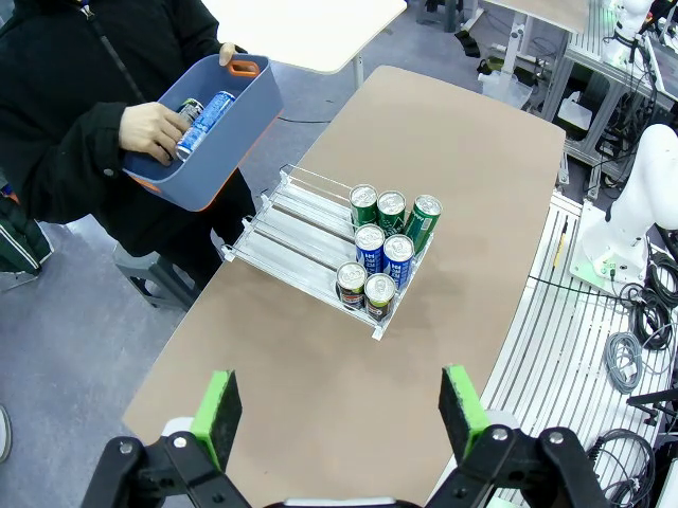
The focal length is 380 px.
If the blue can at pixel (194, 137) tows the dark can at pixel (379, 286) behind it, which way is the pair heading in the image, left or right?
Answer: Left.
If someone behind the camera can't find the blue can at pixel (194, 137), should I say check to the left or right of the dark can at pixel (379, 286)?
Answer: Left.
